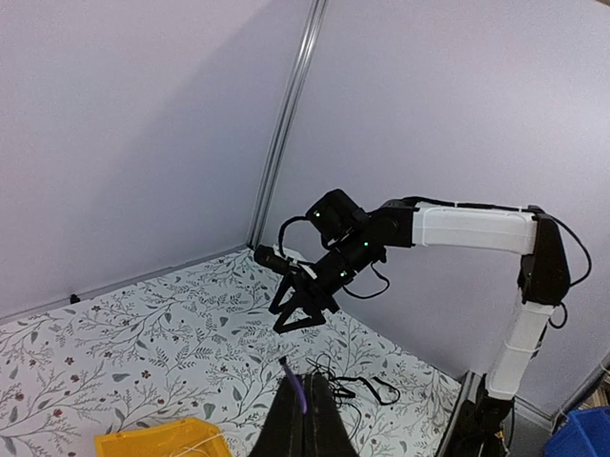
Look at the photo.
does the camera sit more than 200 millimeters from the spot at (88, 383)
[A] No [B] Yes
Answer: B
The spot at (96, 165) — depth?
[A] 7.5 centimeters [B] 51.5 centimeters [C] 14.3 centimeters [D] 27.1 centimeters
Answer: B
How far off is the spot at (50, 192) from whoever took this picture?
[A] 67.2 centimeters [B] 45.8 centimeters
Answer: B
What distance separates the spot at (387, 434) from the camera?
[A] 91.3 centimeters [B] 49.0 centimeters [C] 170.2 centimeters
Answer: B
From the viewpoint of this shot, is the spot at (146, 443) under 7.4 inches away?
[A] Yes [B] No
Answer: B
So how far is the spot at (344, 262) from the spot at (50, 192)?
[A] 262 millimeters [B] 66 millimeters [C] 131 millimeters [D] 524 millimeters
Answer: D
